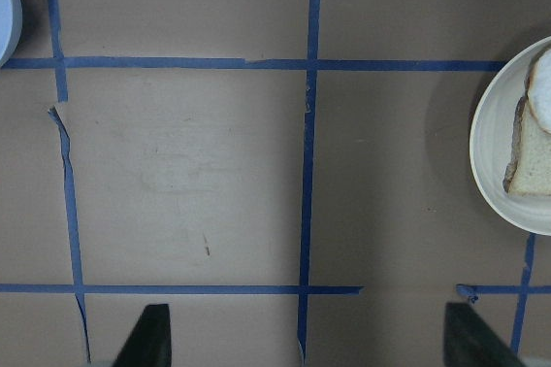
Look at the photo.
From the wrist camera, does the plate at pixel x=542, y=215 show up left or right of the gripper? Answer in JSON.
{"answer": "right"}
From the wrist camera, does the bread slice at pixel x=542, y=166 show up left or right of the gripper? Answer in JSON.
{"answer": "right"}
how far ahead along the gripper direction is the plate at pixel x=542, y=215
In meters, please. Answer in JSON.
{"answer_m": 0.297}
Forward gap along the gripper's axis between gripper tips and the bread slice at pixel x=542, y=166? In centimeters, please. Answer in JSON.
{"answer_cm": 28.3}
